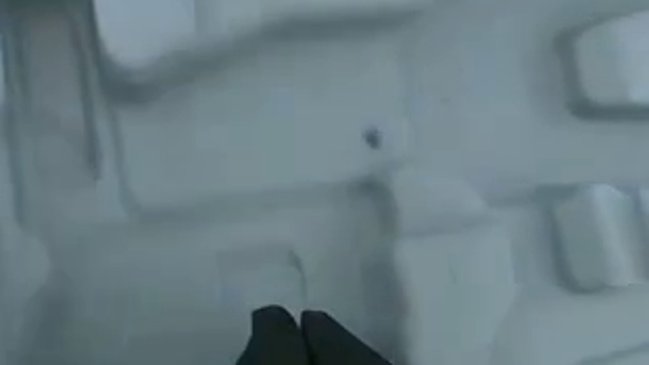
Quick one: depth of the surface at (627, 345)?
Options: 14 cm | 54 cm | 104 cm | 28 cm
14 cm
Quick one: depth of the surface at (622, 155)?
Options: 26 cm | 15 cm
15 cm
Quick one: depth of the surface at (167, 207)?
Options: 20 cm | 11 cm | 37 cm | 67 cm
11 cm
